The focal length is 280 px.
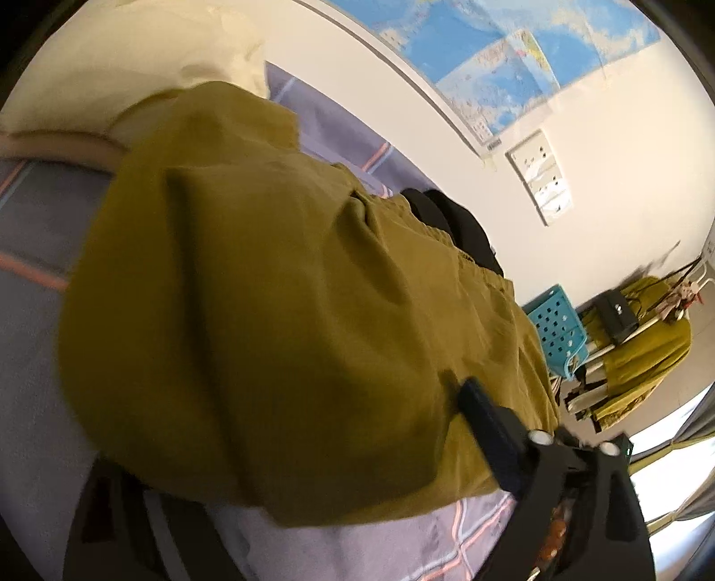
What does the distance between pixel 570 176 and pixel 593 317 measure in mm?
825

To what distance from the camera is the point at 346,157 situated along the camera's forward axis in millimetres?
333

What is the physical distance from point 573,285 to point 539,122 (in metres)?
0.642

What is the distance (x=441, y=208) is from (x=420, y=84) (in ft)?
0.613

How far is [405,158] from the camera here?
368mm

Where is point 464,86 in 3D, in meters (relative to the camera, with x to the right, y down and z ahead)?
(0.147, -0.298, 0.265)

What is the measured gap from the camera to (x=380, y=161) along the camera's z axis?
35.7 centimetres

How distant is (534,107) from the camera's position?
0.896 feet

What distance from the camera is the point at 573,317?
2.194ft

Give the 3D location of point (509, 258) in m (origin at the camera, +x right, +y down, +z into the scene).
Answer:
(0.370, -0.112, 0.588)

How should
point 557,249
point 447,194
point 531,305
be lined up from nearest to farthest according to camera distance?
point 447,194, point 557,249, point 531,305

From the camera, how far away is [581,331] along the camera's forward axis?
2.084 ft

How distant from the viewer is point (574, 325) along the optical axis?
65.9cm

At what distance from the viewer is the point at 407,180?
391 millimetres

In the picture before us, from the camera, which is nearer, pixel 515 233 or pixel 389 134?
pixel 389 134

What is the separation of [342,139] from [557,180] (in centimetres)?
41.6

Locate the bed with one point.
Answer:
(31, 402)

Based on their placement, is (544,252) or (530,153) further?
(544,252)
